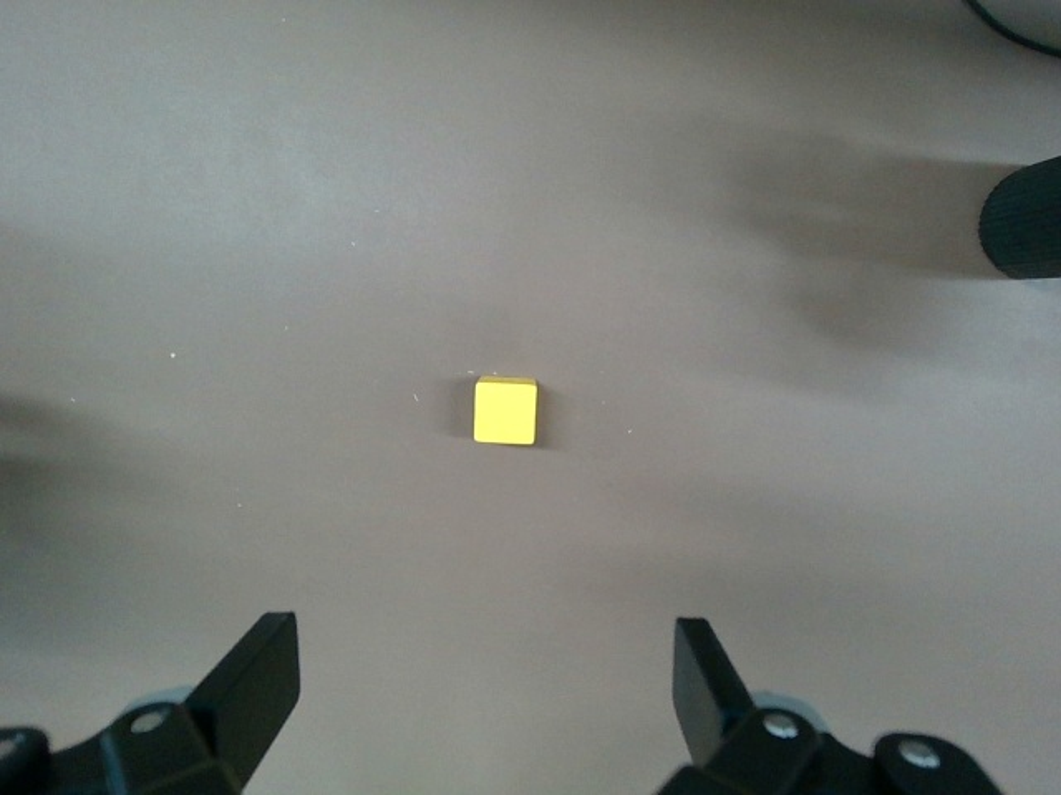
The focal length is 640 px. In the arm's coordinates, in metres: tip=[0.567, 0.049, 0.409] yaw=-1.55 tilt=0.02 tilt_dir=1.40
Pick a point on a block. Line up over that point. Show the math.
Block: at (508, 413)
Where the gripper would land: (524, 422)
Error right in the picture ≈ -0.014 m
Error up in the picture ≈ 0.008 m
Picture right, in the arm's axes = (cos(yaw), sin(yaw)) = (cos(-1.55), sin(-1.55)) = (0.021, -1.000)
Picture up, in the arm's axes = (-sin(yaw), cos(yaw)) = (1.000, 0.021)
Move = error right * picture right + error up * picture up = -0.014 * (0.021, -1.000) + 0.008 * (1.000, 0.021) = (0.008, 0.014) m
Goal = tip + move = (0.567, 0.049) + (0.008, 0.014) = (0.575, 0.063) m
Distance to move = sqrt(0.008^2 + 0.014^2) = 0.016 m
Lined up already (within 0.02 m)? 0.016 < 0.02, so yes
